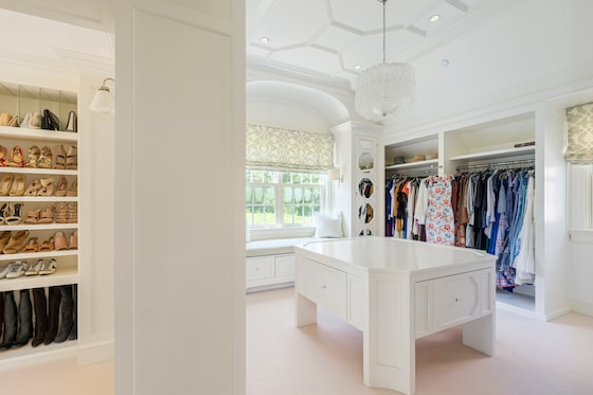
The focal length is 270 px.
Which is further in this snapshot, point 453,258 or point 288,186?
point 288,186

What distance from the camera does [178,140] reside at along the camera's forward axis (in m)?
1.08

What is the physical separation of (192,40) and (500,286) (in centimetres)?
400

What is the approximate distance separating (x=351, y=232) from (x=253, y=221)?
1.62 m

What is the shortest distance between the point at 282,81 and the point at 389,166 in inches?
92.6

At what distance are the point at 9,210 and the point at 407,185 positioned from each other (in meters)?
4.69

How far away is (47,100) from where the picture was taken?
7.78 ft

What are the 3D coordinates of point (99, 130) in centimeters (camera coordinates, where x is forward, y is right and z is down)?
(206, -153, -52)

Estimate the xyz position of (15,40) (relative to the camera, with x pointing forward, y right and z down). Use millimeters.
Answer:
(1826, -1970, -1099)

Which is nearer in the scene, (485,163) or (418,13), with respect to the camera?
(418,13)

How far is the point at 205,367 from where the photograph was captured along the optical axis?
3.76ft

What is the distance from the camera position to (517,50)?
2913 mm

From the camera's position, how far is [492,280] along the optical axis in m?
2.20

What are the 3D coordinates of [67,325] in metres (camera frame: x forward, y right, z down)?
(2.23, -1.92, 1.07)

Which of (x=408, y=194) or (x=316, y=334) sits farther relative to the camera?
(x=408, y=194)

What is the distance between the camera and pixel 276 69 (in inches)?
151

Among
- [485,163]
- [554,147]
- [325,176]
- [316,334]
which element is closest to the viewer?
[316,334]

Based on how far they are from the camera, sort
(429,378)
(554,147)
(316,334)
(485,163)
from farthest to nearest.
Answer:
(485,163)
(554,147)
(316,334)
(429,378)

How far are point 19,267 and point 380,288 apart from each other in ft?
9.28

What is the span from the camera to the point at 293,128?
4.70 metres

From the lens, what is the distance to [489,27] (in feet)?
9.39

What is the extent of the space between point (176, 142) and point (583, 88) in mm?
3635

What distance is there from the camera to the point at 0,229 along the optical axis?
2.00 m
